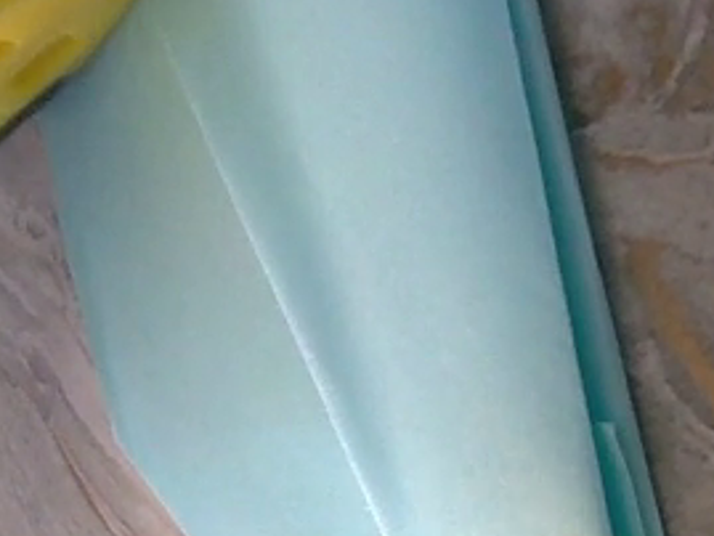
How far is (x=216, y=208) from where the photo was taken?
11.8cm

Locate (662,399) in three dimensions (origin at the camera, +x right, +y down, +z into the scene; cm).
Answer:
(2.2, 0.9, 7.1)

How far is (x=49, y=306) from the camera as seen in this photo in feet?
0.563

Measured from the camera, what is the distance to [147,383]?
0.144 m

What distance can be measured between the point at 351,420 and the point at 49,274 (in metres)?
0.083

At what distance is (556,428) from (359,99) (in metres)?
0.033

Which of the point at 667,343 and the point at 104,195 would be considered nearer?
the point at 667,343

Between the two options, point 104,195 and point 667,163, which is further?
point 104,195

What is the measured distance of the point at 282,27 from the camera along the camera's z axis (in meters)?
0.097

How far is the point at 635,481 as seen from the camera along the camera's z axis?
74 millimetres

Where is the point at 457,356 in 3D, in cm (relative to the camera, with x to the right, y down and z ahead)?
(0.9, 0.7, 8.6)

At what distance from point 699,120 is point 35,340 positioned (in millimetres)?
139

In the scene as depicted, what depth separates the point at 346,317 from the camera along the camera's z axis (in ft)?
0.322

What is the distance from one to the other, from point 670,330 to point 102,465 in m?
0.119

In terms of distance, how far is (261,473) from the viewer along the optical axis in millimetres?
123

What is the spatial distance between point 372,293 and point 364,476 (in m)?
0.020

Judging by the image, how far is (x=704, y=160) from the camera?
0.213 feet

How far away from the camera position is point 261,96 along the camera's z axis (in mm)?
103

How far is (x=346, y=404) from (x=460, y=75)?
0.120 feet

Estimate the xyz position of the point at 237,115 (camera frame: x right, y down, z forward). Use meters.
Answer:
(-0.011, -0.015, 0.107)
